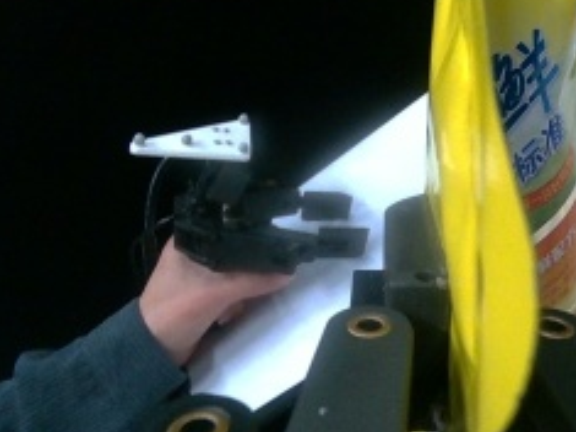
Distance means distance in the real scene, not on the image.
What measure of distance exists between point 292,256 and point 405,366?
1.008ft

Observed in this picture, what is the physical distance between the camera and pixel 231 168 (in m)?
0.367

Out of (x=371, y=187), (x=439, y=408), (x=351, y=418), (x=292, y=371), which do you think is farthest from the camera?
(x=371, y=187)

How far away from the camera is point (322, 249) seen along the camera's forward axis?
0.387m

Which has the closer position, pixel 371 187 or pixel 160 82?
pixel 371 187

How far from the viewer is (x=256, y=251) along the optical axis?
0.372 m

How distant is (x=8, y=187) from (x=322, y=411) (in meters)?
0.795

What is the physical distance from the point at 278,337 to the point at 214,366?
0.056m

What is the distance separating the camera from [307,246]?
14.94 inches

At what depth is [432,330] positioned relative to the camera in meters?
0.079

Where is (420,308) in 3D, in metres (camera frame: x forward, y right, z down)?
(0.080, 0.020, 0.014)

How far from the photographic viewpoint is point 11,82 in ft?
2.379

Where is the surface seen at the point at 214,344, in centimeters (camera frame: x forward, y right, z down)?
(43.5, -5.6, 10.2)

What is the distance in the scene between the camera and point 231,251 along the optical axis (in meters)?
0.373

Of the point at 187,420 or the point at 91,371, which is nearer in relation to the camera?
the point at 187,420

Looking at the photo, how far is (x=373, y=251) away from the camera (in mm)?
410

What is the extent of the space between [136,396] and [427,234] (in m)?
0.343

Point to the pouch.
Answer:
[508, 170]
